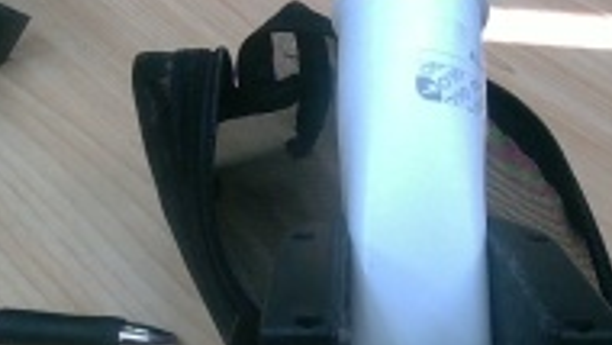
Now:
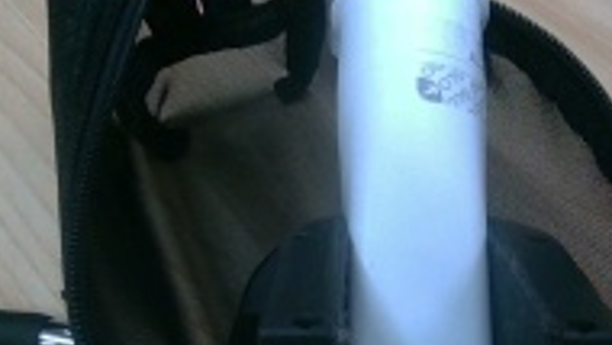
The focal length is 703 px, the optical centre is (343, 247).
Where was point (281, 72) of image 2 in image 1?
[291, 134]
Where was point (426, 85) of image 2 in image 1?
moved
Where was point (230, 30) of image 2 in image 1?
[257, 100]
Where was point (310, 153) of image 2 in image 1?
[319, 194]
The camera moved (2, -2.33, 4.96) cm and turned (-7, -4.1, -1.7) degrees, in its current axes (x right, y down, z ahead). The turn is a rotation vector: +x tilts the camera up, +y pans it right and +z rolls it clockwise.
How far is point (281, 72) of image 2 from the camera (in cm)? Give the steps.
In image 1: (291, 134)
Lens distortion: small
Corrected for the turn = (291, 134) rotated by (7, 4.1, 1.7) degrees = (345, 43)
Disparity in x = 345 − 281 = 64 px
Pixels from centre = 345 − 343 = 2 px
Depth = (focal length × move right − pixels from centre × move ahead) / disparity = (703 × 2 − 2 × 4.96) / 64 = (1406 − 9.92) / 64 = 1396.08 / 64 = 21.8 cm
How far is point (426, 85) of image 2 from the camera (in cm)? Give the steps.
In image 1: it moved, so can't triangulate
Estimated depth ≈ 11.1 cm
